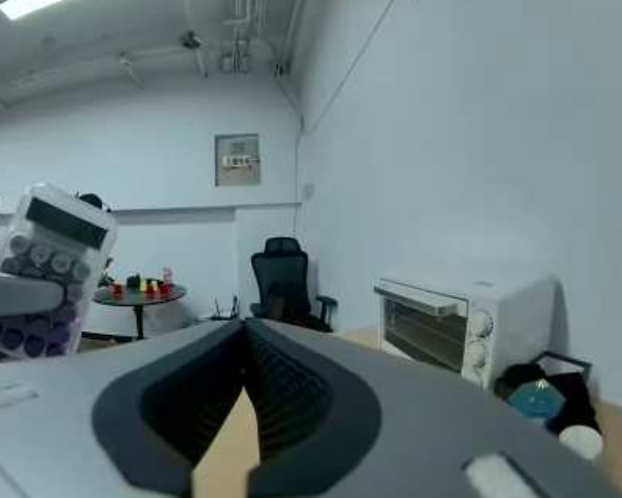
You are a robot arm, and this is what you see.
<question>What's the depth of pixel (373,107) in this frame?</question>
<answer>109.8cm.</answer>
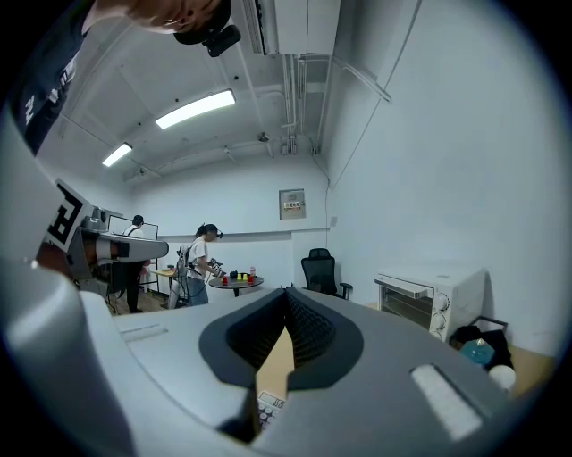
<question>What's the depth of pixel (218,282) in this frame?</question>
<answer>161.2cm.</answer>
